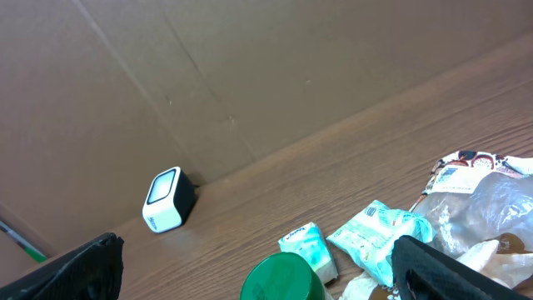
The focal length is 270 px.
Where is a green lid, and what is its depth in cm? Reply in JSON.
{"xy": [281, 279], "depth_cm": 21.7}
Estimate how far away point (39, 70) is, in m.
0.603
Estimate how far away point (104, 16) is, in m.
0.541
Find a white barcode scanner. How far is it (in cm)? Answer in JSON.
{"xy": [169, 203], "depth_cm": 55.6}
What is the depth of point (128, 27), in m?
0.547
